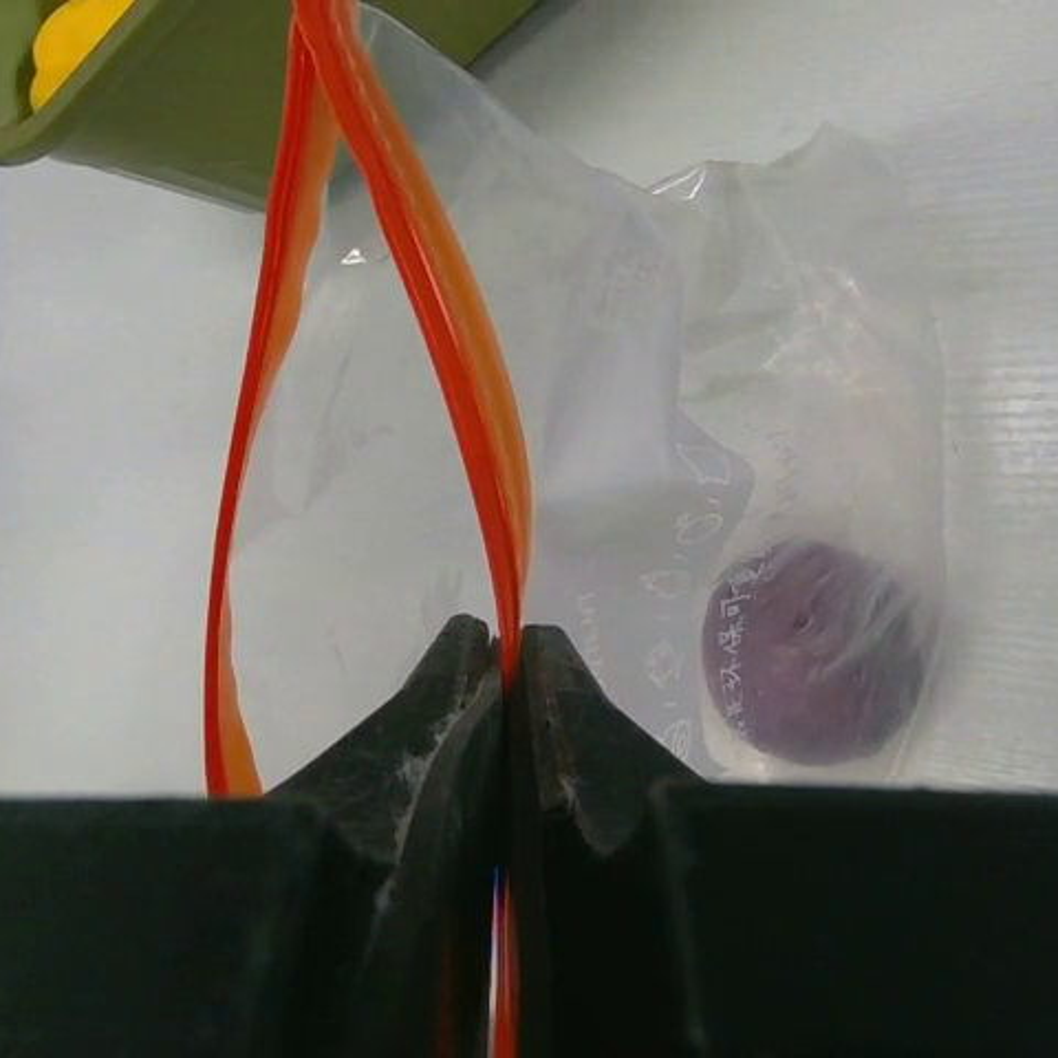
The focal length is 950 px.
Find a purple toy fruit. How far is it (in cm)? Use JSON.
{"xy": [812, 644], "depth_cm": 35.1}
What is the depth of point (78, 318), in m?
0.61
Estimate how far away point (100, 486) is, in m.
0.59
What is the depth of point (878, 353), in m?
0.35
